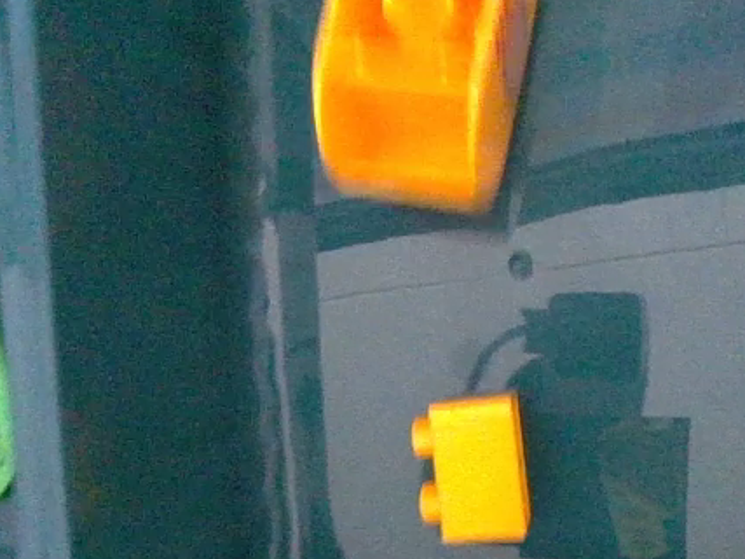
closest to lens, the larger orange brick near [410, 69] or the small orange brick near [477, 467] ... larger orange brick
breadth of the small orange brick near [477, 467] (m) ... 0.02
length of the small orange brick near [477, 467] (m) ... 0.03
